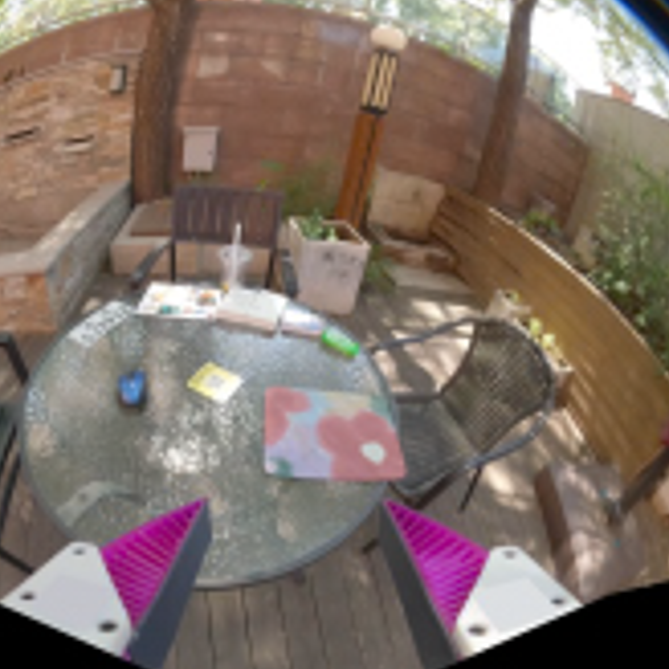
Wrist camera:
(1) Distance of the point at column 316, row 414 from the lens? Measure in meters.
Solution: Close to 0.672 meters.
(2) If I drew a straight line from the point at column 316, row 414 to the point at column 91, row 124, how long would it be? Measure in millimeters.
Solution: It's about 3482 millimeters.
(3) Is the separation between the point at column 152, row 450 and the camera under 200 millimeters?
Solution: no
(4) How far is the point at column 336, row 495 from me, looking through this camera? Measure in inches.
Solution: About 21.3 inches from the camera.
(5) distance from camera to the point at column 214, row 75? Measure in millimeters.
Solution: Maybe 2576 millimeters.
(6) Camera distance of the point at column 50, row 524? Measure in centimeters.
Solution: Close to 86.2 centimeters.
